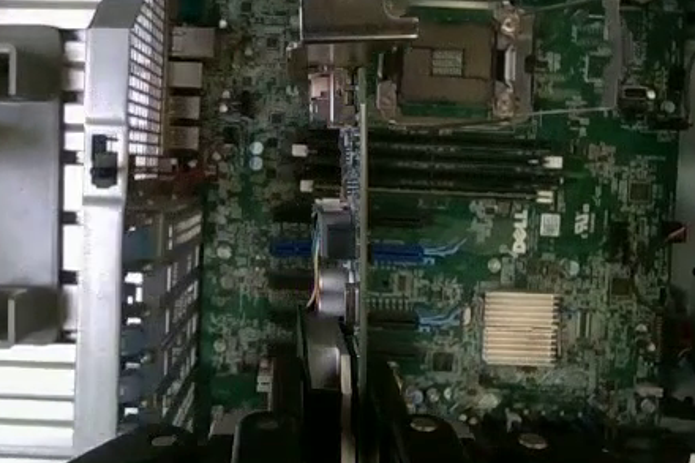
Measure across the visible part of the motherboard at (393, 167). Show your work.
Real size: about 28.6 cm
Opposite edges: (200, 166), (675, 169)
Apparent size = sqrt((675 - 200)^2 + (169 - 166)^2) = 475 px
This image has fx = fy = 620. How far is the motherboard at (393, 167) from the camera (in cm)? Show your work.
Depth = focal length * real size / apparent size = 620 * 28.6 / 475 = 37.3 cm
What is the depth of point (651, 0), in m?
0.364
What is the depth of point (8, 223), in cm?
40.2
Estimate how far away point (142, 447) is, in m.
0.097
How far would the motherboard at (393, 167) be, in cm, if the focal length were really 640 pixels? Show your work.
Depth = focal length * real size / apparent size = 640 * 28.6 / 475 = 38.5 cm
